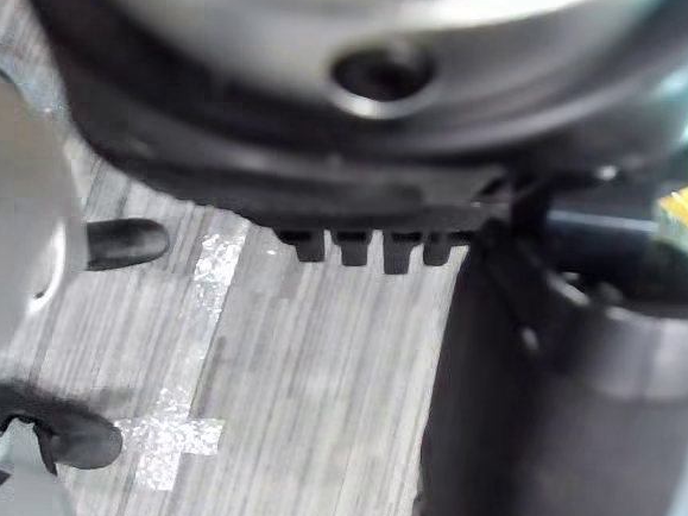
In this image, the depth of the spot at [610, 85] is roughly 4.3 cm.
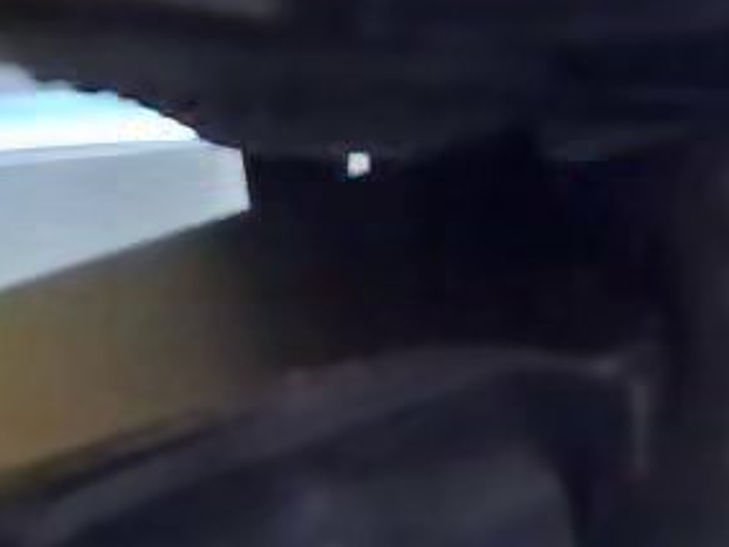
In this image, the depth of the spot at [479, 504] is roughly 8.6 cm.
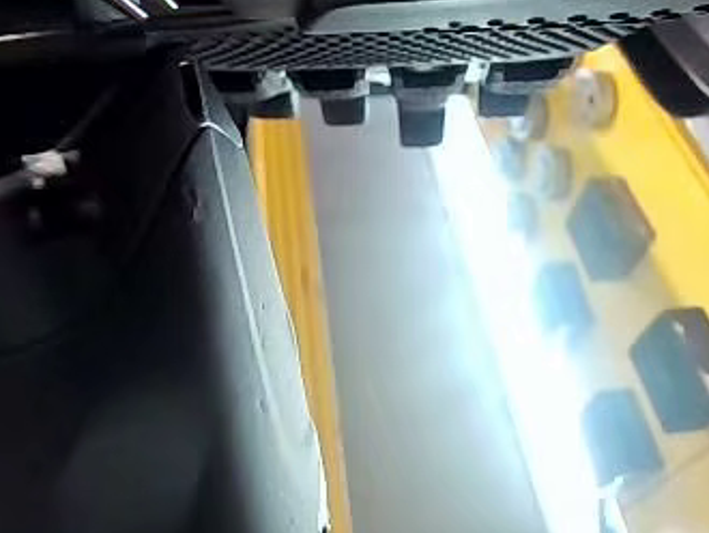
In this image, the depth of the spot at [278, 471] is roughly 7.7 cm.
